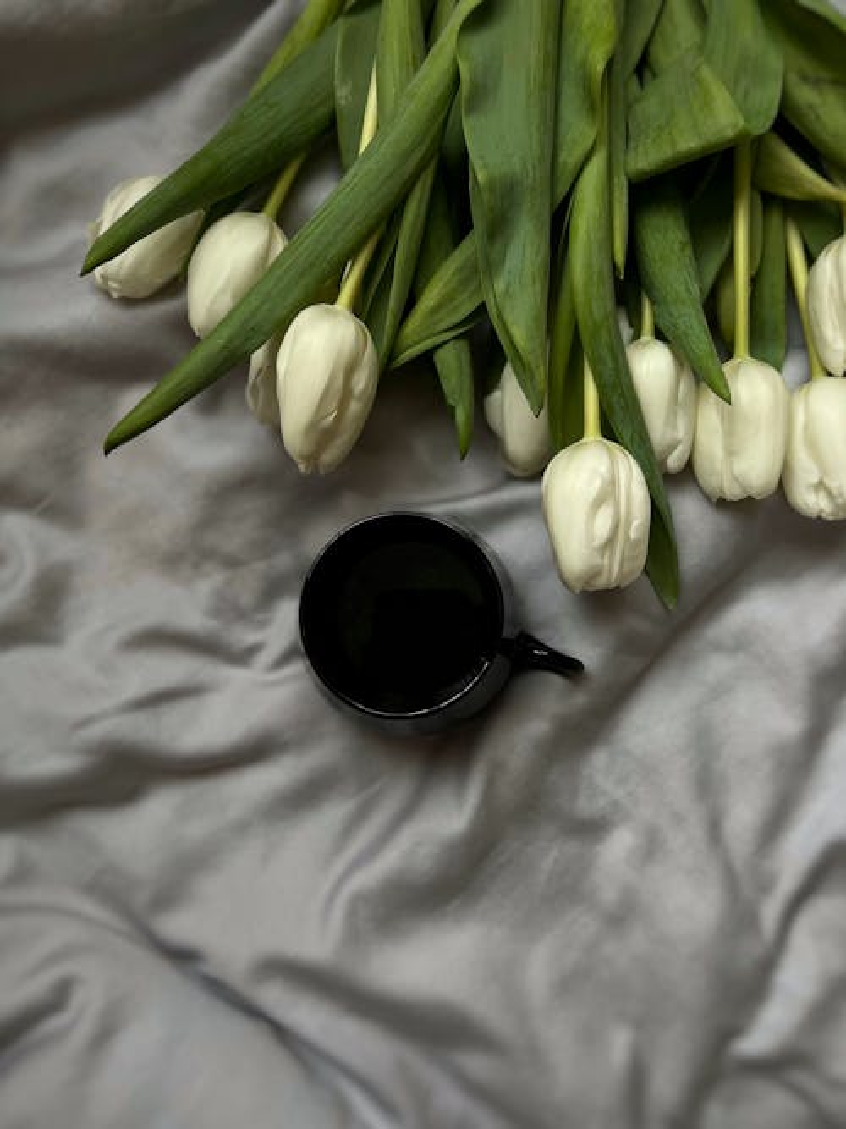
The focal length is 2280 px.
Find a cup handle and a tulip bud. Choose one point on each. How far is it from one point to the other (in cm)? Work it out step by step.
Cup handle: at (538, 655), depth ≈ 91.5 cm
Tulip bud: at (325, 385), depth ≈ 84.7 cm
Offset in the image plane ≈ 13.2 cm
Depth offset = 91.5 − 84.7 = 6.8 cm
Total distance = √(offset in the image plane² + depth offset²) = √(13.2² + 6.8²) = 14.8 cm
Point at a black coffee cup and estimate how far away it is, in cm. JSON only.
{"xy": [415, 623], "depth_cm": 92.1}
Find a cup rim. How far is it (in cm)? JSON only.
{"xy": [486, 659], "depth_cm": 90.0}
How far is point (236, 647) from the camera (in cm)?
97.8
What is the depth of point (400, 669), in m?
0.918
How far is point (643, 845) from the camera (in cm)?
95.2
